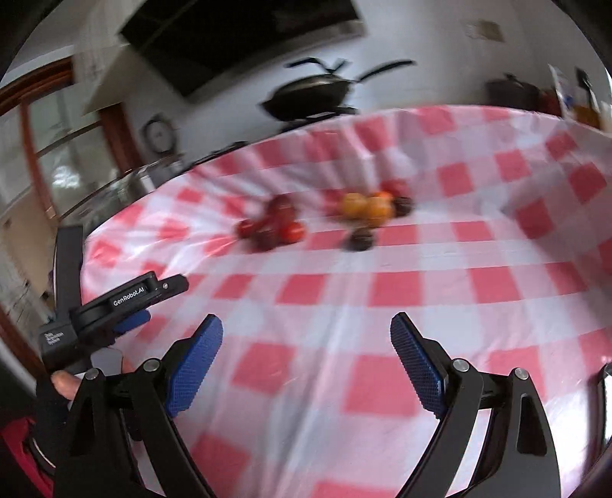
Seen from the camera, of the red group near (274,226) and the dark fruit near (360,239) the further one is the red group.
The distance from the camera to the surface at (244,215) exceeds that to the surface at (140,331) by 19.0 cm.
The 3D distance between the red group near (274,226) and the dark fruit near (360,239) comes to 14.7 cm.
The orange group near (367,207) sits 35.2 cm from the camera.
